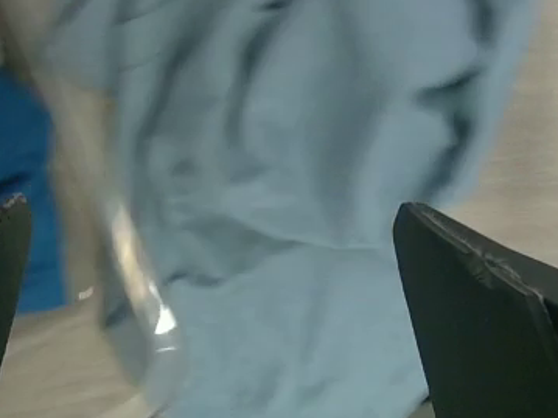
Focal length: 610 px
Input: Find the left/right offset of the cloth at (303,55) relative to the tips of the gripper. Roughly is fine.
Output: right 40 millimeters
Input: Report the depth value at the cloth at (303,55). Roughly is fine.
Output: 301 millimeters
